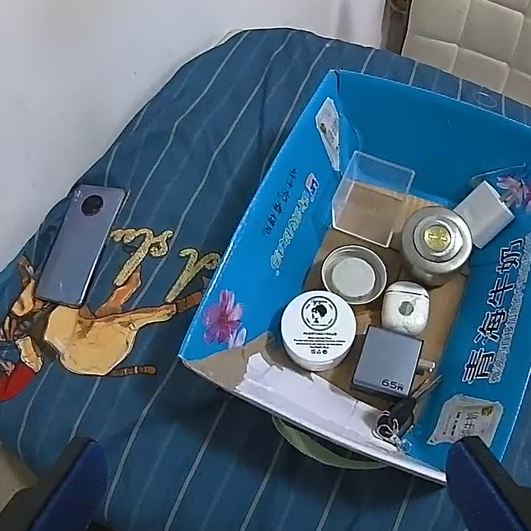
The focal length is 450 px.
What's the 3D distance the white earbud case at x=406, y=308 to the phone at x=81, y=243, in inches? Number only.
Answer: 14.6
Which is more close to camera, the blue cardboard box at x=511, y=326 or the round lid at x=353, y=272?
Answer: blue cardboard box
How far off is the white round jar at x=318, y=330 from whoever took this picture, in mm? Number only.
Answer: 397
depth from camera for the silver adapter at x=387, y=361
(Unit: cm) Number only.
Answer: 38.8
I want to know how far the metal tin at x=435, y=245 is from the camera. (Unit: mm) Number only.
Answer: 398
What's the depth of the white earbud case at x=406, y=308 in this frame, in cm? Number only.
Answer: 41.6
